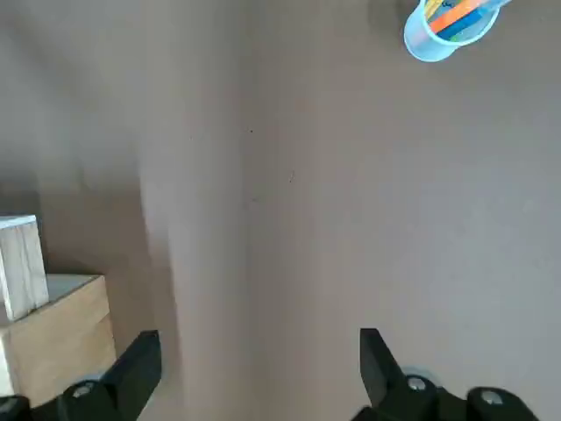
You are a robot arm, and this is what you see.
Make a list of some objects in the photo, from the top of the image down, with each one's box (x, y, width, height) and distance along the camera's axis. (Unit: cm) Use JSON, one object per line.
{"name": "light blue cup", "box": [404, 0, 97, 62], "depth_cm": 44.7}
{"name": "blue marker", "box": [437, 8, 46, 32], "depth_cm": 40.5}
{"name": "wooden box", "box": [0, 275, 116, 131], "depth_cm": 53.8}

